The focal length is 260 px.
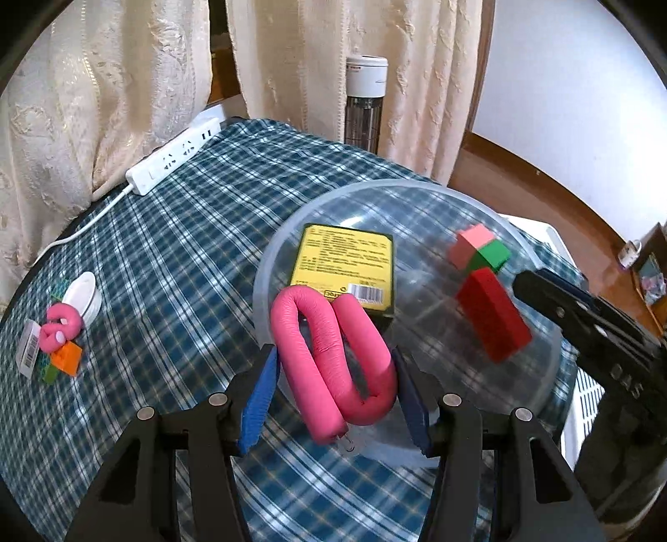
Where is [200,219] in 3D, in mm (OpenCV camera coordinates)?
(-143, -68, 243)

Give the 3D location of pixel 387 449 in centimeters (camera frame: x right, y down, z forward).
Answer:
(2.5, 8.0, 10.2)

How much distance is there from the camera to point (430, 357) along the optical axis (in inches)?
6.34

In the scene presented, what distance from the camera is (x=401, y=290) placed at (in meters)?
0.191

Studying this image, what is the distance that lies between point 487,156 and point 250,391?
8.620ft

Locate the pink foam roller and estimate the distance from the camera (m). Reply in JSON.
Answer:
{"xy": [329, 363], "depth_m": 0.106}

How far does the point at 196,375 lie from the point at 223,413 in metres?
0.105

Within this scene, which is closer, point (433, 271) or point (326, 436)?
point (326, 436)

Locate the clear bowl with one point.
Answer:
(417, 188)

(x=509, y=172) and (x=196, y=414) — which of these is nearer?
(x=196, y=414)

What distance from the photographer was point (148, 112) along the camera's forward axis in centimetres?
22.2

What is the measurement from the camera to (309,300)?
0.410 feet

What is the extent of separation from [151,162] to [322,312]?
0.357 m

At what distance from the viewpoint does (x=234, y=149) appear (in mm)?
343

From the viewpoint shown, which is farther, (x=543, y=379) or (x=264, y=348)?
(x=543, y=379)

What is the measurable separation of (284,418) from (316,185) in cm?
22.7

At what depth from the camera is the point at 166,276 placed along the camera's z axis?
200 mm

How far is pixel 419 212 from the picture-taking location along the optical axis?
0.240 m

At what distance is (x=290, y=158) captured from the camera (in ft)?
1.005
